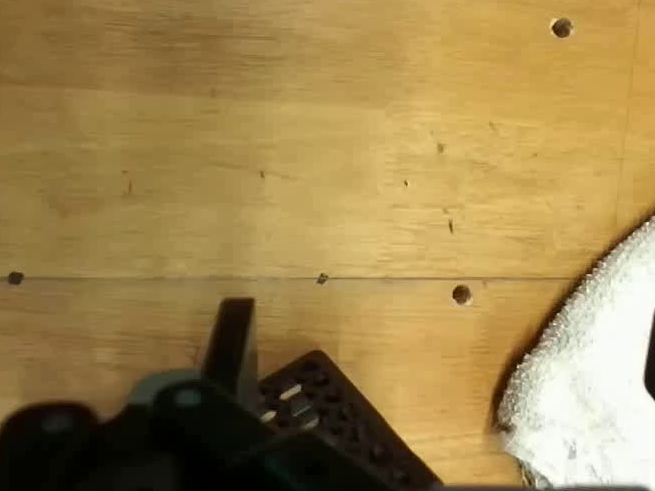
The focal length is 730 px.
Query: Work out how far the point at (428, 448) is from the camera's viewpoint. (Unit: centimeters)
Result: 35.9
Query: Could you estimate how far the point at (639, 241) is from the camera in centimeters?
Result: 35.8
Query: From the point at (519, 290), how far is the point at (69, 12) in centimeters?
Result: 23.6
Query: Taking 90 cm as the threshold, is the point at (519, 290) beyond it from the camera? Yes or no?
Result: No
